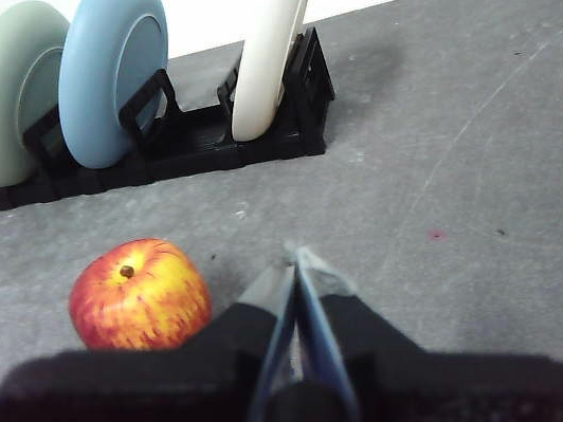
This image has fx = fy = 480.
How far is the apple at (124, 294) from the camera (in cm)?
25.2
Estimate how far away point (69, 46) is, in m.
0.369
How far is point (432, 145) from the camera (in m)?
0.382
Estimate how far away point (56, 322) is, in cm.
34.1
